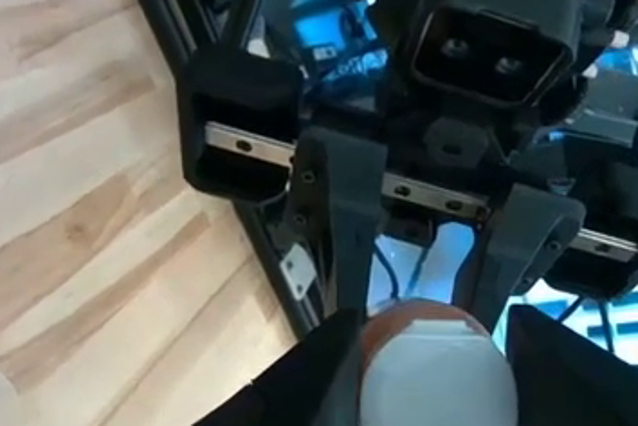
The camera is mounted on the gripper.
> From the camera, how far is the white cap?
about 3.7 in
